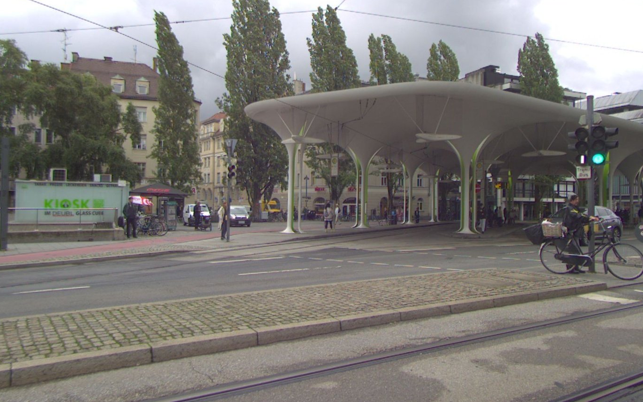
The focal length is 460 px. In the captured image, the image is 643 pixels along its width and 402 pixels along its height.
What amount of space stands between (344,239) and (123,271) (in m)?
12.0

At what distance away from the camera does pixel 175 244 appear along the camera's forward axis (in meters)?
15.1

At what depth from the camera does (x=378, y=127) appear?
3287cm

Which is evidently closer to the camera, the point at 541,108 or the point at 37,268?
the point at 37,268

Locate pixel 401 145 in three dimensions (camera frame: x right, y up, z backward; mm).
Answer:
(7278, 4937, -43350)

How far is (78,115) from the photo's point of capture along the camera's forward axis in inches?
1839

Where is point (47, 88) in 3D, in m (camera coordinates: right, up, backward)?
(-25.42, 10.06, -40.50)

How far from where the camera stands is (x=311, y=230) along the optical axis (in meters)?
25.3

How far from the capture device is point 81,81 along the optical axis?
164 feet

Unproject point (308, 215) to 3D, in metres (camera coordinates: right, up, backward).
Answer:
(-1.95, -1.89, -64.65)

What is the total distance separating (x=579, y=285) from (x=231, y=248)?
33.2ft

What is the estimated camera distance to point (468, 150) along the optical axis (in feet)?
93.0

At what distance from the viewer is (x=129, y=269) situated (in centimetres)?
1000

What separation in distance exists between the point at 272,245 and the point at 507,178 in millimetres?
44619

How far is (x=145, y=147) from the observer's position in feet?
193

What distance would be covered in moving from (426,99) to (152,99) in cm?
4454

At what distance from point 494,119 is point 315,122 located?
9.84 meters

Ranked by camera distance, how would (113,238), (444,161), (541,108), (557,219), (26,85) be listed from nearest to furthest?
(557,219), (113,238), (541,108), (26,85), (444,161)

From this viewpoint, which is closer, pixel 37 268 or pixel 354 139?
pixel 37 268

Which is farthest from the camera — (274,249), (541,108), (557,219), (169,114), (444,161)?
(444,161)

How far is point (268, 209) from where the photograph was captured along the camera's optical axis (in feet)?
210

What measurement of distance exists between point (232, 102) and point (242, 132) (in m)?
3.58

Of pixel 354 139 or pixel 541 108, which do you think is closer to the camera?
pixel 541 108
